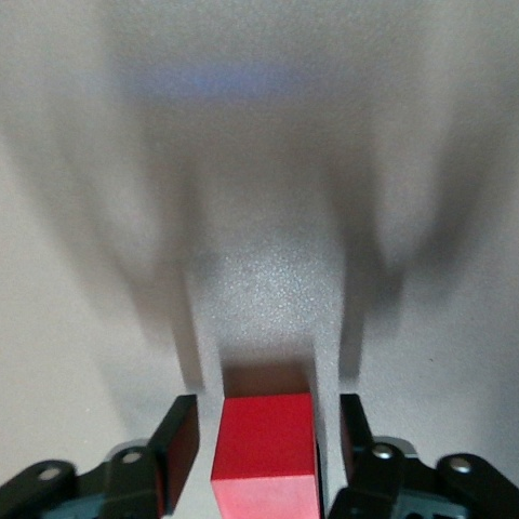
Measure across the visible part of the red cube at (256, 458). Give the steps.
Physical size: about 3.4 cm
Opposite edges: (213, 461), (314, 455)
Size in pixels = sqrt((314 - 213)^2 + (461 - 455)^2) = 101 px
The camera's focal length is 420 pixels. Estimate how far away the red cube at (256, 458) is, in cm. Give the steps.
Depth = focal length * physical size / size in pixels = 420 * 3.4 / 101 = 14.1 cm
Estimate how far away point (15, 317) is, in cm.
14.5
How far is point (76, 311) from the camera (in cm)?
14.4
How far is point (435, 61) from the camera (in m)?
0.11
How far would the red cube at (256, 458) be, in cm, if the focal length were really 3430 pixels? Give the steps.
Depth = focal length * physical size / size in pixels = 3430 * 3.4 / 101 = 115.5 cm
